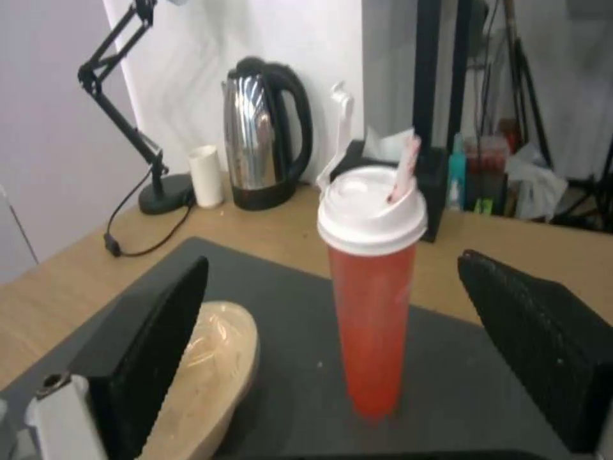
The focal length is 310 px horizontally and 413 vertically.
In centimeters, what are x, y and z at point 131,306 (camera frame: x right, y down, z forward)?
(-5.2, 1.7, 9.1)

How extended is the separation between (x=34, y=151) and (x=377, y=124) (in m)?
0.98

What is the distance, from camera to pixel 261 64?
0.64 m

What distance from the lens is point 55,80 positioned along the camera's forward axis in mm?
900

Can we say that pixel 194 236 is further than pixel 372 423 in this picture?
Yes

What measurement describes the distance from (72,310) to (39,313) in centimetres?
6.1

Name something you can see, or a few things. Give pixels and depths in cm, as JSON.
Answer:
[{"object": "cup", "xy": [372, 288], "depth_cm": 24.8}]

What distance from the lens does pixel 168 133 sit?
1.01 metres

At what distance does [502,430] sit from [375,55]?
54.2 centimetres

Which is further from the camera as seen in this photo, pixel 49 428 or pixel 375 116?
pixel 375 116

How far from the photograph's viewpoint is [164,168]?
2.599 feet

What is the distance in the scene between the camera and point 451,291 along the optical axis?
0.46m

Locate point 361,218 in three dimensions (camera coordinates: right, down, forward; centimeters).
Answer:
(4.0, -0.7, 23.4)

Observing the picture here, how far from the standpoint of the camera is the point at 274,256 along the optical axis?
57.0 centimetres

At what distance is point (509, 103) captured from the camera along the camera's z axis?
2267 mm

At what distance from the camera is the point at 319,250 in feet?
1.86

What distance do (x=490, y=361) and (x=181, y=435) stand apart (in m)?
0.36

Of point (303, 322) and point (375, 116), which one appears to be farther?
point (375, 116)
